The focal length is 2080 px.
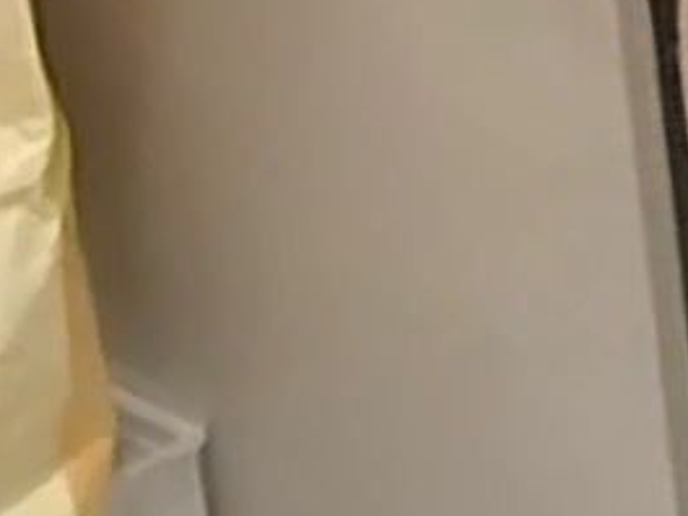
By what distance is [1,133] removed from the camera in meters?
0.887

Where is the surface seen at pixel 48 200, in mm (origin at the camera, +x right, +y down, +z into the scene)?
(-126, -25, 882)

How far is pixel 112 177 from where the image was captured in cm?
101.0

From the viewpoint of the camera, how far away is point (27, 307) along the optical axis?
88.6 centimetres

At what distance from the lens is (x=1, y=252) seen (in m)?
0.885

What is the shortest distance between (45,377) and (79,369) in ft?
0.066

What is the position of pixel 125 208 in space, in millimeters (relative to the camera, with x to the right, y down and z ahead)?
(-107, -24, 1017)

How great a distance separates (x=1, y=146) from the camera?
888 millimetres

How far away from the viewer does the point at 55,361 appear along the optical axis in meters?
0.909

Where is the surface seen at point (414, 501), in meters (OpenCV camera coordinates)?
(0.035, 0.124, 1.061)

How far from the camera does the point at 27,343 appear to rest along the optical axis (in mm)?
894

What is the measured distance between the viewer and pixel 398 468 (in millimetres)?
1057

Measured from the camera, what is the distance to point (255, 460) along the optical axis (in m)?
1.057
